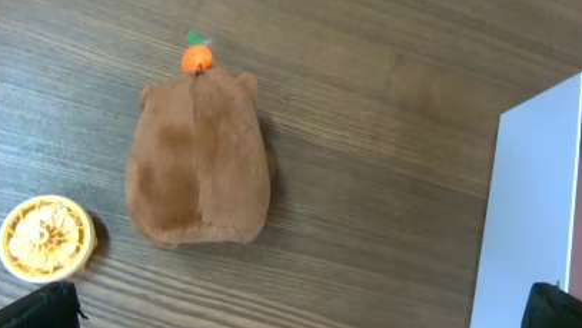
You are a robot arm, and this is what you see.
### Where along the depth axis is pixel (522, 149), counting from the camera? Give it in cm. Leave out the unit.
34.3

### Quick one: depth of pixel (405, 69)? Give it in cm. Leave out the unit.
38.3

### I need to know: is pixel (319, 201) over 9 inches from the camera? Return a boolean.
true

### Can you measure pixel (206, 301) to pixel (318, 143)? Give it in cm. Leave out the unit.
13.6

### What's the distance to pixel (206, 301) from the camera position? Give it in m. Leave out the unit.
0.310

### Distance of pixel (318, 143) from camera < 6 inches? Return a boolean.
false

